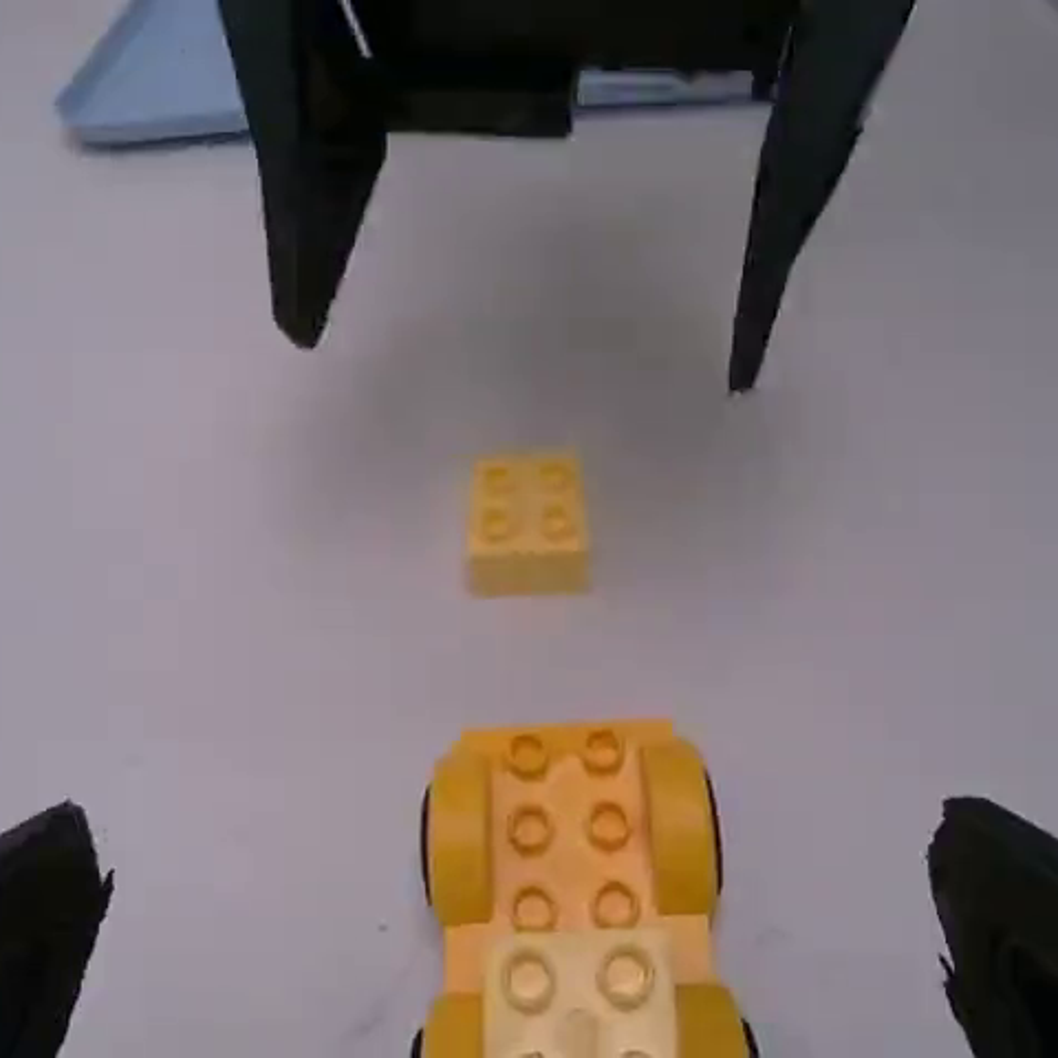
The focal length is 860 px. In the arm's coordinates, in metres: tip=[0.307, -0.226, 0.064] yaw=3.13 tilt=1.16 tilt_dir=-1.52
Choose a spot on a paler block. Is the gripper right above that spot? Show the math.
Paler block: at (578, 999)
Going straight down, the gripper lands at: (575, 987)
Offset right in the picture ≈ 0.000 m
Offset up in the picture ≈ -0.002 m
Picture right, in the arm's axes = (cos(yaw), sin(yaw)) = (cos(3.13), sin(3.13)) = (-1.000, 0.012)
Picture up, in the arm's axes = (-sin(yaw), cos(yaw)) = (-0.012, -1.000)
Move = offset right × picture right + offset up × picture up = 0.000 × (-1.000, 0.012) + (-0.002) × (-0.012, -1.000) = (0.000, 0.002) m
Target = tip + move = (0.307, -0.226) + (0.000, 0.002) = (0.307, -0.224) m
Length of the move = √(0.000² + 0.002²) = 0.002 m
Lined up (within 0.02 m)? 0.002 < 0.02, so yes
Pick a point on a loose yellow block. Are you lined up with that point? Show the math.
Loose yellow block: at (530, 527)
Going straight down, the gripper lands at: (575, 987)
Offset right in the picture ≈ -0.008 m
Offset up in the picture ≈ 0.114 m
Picture right, in the arm's axes = (cos(yaw), sin(yaw)) = (cos(3.13), sin(3.13)) = (-1.000, 0.012)
Picture up, in the arm's axes = (-sin(yaw), cos(yaw)) = (-0.012, -1.000)
Move = offset right × picture right + offset up × picture up = -0.008 × (-1.000, 0.012) + 0.114 × (-0.012, -1.000) = (0.007, -0.114) m
Target = tip + move = (0.307, -0.226) + (0.007, -0.114) = (0.314, -0.340) m
Length of the move = √(0.007² + (-0.114)²) = 0.114 m
Lined up (within 0.02 m)? 0.114 ≥ 0.02, so no
